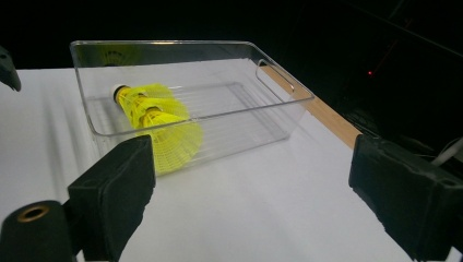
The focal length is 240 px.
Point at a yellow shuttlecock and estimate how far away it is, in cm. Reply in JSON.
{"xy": [150, 111], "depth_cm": 25.1}
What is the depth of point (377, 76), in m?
1.669
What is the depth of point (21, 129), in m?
0.250
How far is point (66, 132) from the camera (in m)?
0.262
